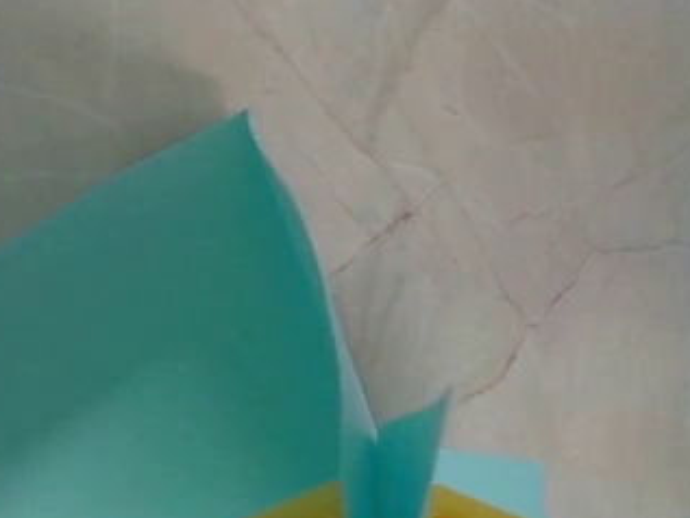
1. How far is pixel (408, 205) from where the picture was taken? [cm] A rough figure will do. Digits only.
15
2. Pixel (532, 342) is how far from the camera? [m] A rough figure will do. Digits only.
0.20
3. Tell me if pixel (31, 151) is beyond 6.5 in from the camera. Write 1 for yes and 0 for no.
0
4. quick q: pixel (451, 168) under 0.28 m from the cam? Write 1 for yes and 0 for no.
1
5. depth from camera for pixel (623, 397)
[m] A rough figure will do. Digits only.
0.24
